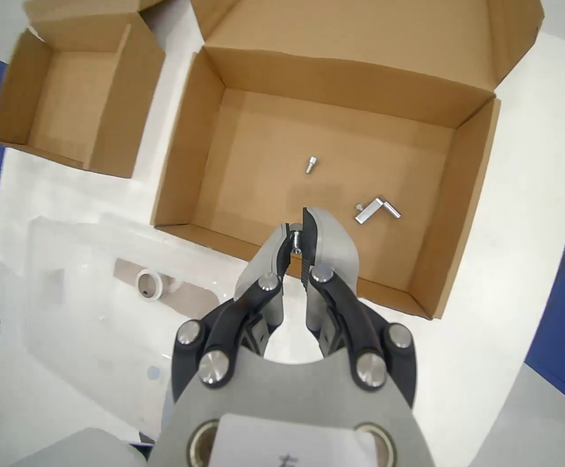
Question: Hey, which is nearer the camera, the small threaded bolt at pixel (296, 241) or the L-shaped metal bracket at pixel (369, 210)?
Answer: The small threaded bolt.

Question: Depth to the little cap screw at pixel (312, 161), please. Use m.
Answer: 0.257 m.

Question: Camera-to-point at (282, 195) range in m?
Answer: 0.275 m.

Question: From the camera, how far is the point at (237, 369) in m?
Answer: 0.062 m.

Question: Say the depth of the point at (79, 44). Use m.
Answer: 0.337 m.

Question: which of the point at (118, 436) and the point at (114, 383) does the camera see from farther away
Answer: The point at (118, 436).

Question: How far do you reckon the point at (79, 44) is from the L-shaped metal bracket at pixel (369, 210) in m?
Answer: 0.585 m.

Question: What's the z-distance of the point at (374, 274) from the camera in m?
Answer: 0.255 m.

